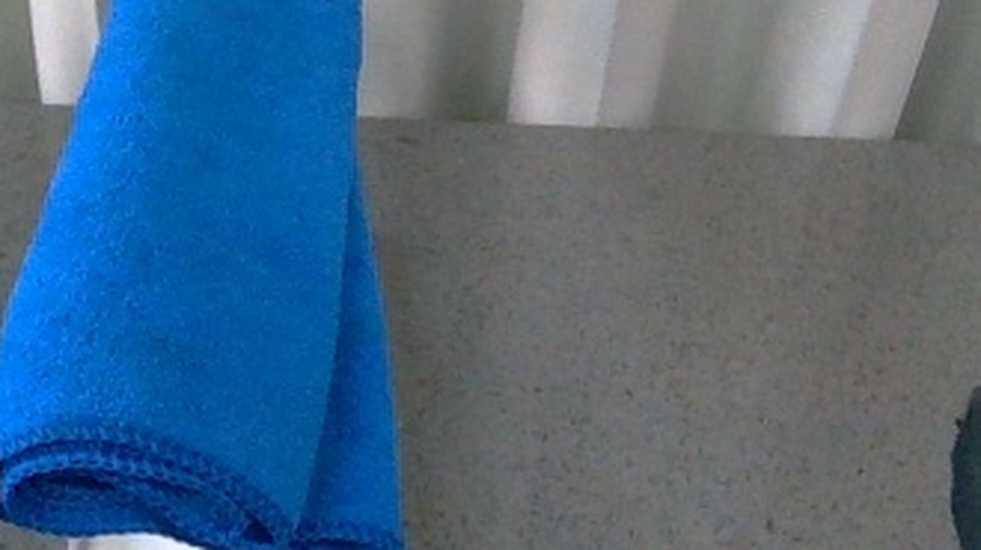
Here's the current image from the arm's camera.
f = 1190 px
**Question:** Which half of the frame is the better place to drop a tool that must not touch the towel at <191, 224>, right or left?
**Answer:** Right.

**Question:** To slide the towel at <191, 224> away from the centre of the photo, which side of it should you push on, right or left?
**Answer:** Right.

